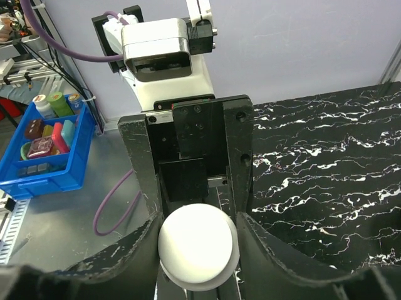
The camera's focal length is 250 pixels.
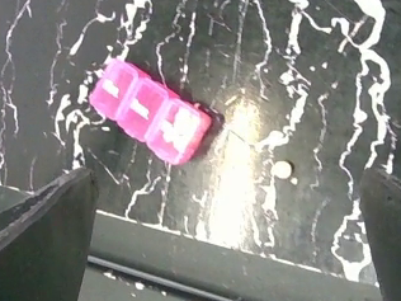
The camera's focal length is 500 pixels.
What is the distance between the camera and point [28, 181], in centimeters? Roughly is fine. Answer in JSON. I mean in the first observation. {"value_cm": 56}
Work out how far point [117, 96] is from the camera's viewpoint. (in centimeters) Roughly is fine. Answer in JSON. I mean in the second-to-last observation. {"value_cm": 71}
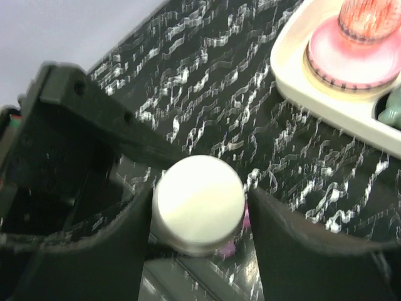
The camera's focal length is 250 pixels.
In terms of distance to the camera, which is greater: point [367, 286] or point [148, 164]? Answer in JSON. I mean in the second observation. {"value": "point [148, 164]"}
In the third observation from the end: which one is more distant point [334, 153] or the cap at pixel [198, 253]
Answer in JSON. {"value": "point [334, 153]"}
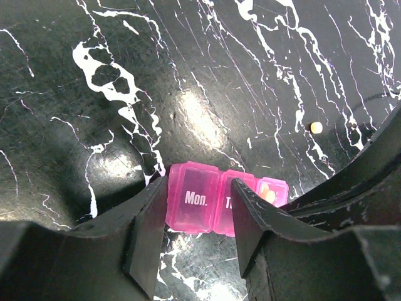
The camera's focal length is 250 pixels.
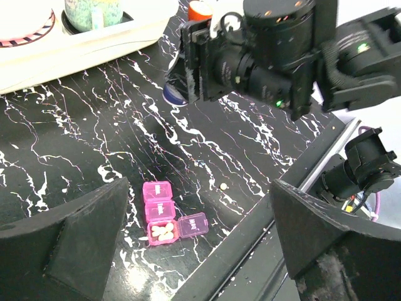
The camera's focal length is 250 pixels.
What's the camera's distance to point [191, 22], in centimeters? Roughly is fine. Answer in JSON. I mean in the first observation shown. {"value_cm": 17}
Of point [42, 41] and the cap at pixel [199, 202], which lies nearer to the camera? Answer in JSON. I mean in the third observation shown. {"value": "cap at pixel [199, 202]"}
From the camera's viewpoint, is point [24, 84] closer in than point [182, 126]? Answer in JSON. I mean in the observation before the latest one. {"value": true}
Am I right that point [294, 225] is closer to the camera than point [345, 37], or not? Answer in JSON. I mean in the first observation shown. {"value": true}
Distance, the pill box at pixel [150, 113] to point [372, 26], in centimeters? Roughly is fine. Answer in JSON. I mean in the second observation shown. {"value_cm": 16}
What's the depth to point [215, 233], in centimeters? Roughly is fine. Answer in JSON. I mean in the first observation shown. {"value_cm": 13}
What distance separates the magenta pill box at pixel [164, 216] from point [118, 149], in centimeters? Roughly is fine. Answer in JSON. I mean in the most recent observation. {"value_cm": 13}
